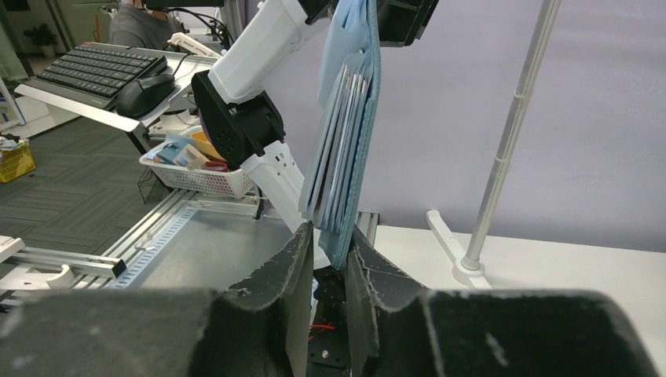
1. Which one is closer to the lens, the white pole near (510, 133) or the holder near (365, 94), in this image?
the holder
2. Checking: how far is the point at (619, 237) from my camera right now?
74.5 centimetres
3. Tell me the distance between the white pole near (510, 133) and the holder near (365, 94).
46.3 centimetres
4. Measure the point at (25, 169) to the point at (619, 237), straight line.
376.3 centimetres
